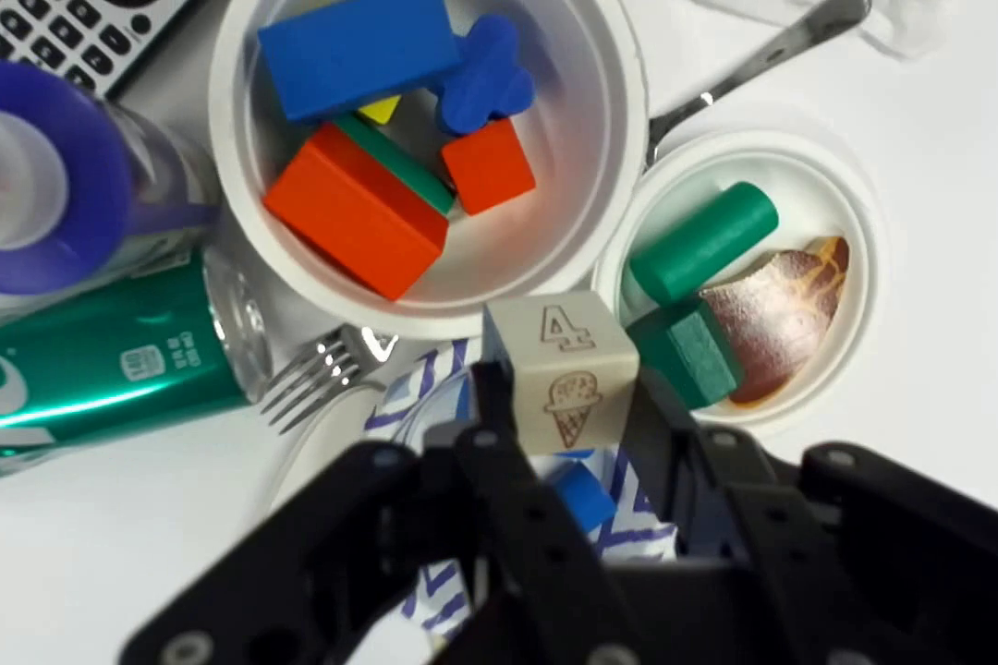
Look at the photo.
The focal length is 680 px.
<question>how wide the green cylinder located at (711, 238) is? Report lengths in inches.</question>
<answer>1.1 in</answer>
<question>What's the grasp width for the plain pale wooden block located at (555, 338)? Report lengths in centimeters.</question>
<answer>2.9 cm</answer>
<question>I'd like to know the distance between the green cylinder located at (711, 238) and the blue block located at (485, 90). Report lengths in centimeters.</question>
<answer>12.5 cm</answer>
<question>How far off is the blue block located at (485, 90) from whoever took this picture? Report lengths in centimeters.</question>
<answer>24.6 cm</answer>
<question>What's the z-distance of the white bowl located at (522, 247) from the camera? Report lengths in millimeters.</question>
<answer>273 mm</answer>
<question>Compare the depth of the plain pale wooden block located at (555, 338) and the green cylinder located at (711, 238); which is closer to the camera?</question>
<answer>the plain pale wooden block</answer>
